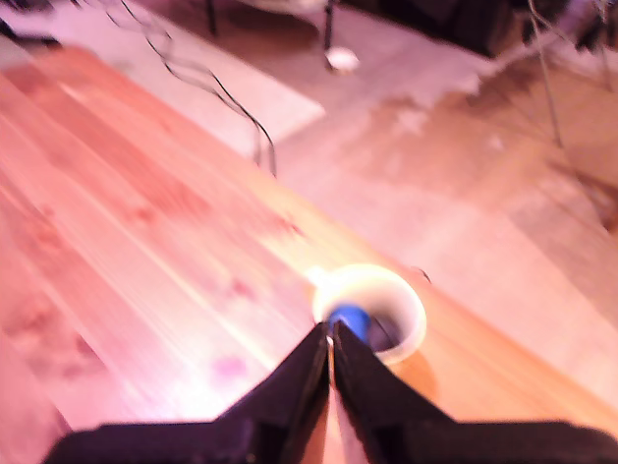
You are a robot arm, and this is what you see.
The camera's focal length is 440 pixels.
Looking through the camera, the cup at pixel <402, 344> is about 0.33 meters away.
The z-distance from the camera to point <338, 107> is 1.90 meters.
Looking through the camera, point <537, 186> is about 1.62 meters away.
